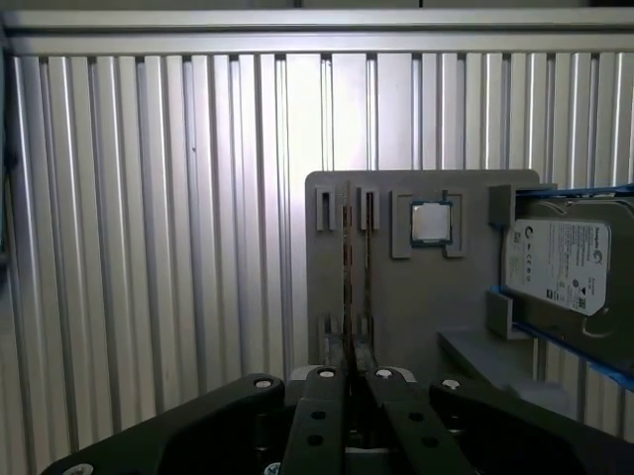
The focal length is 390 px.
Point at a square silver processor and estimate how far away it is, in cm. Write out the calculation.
Pixel: (430, 217)
Edge pixels: (431, 202), (431, 243)
Size in the image = 243 − 202 = 41 px
Real size ≈ 3.5 cm
Depth = focal length × real size ÷ size in the image = 390 × 3.5 ÷ 41 = 33.3 cm
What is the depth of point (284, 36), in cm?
32.9
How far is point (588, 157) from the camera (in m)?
0.347
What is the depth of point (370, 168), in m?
0.341
